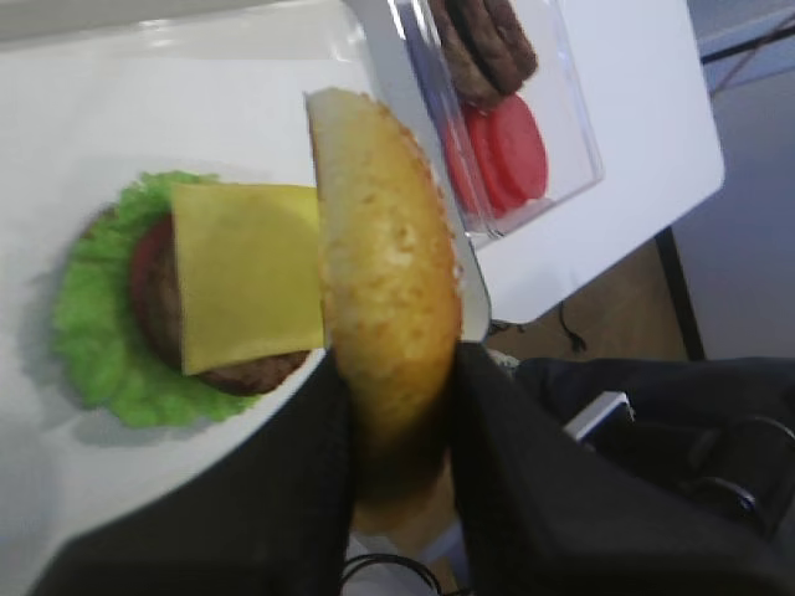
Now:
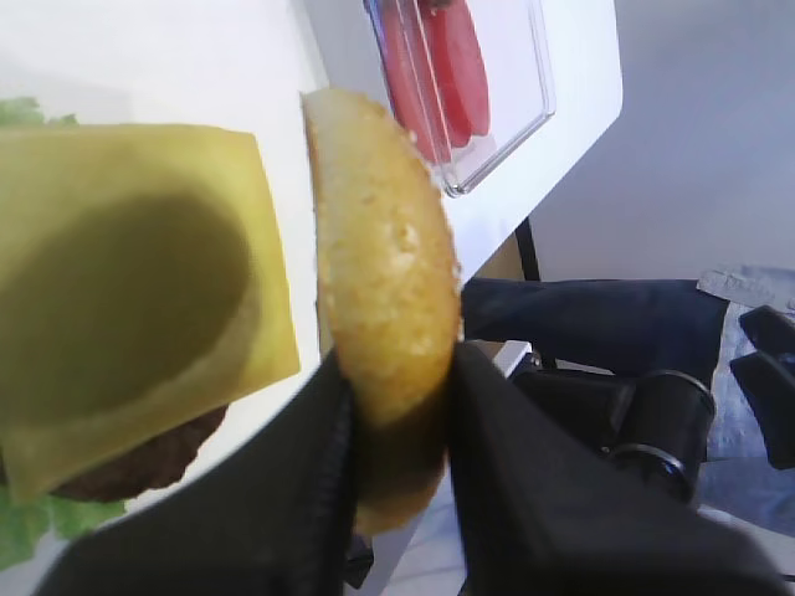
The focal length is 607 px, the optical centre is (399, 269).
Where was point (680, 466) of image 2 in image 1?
[753, 500]
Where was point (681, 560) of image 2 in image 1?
on the gripper
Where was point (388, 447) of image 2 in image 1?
moved
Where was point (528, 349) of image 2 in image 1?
[623, 399]
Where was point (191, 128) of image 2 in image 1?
[298, 188]
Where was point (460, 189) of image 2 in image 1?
[501, 233]
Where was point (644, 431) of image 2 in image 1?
[722, 469]
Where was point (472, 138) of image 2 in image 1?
[527, 201]
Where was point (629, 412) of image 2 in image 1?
[711, 453]
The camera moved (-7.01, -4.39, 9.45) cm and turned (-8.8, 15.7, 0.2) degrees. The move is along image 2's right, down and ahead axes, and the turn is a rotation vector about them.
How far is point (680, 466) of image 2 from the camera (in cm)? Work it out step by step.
Same point in image 1: (753, 500)
Lens distortion: small
Corrected for the turn = (753, 500) rotated by (8.8, -15.7, -0.2) degrees = (547, 379)
Parallax in x = 547 - 680 = -133 px
Pixels from centre = 547 - 399 = 148 px
Depth = (focal length * move right - pixels from centre * move ahead) / parallax = (607 * (-7.01) - 148 * 9.45) / (-133) = (-4255.07 - 1398.6) / (-133) = -5653.67 / (-133) = 42.5 cm
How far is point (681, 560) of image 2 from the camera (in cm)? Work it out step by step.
Same point in image 1: it moves with the camera, so can't triangulate
Depth ≈ 5.0 cm
